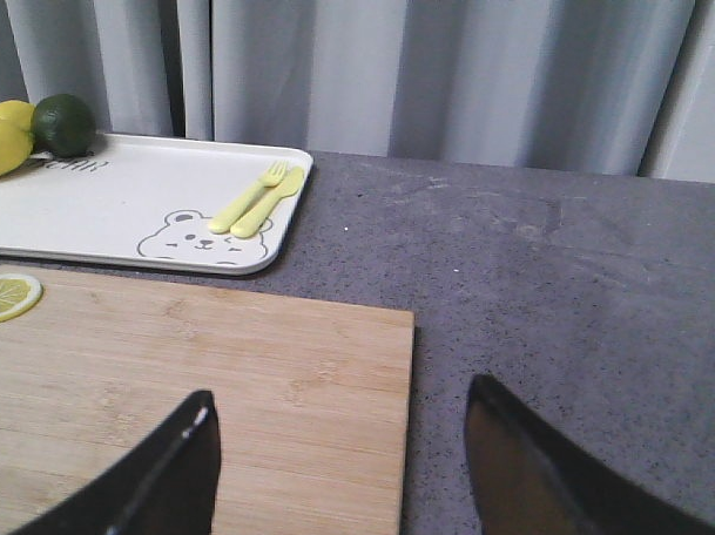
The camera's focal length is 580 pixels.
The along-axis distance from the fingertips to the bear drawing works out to 0.401 m.
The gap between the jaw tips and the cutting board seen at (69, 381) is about 0.292 m.
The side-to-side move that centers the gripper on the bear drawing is 0.144 m to the left.
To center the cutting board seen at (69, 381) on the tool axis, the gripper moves 0.166 m to the left and 0.119 m down.
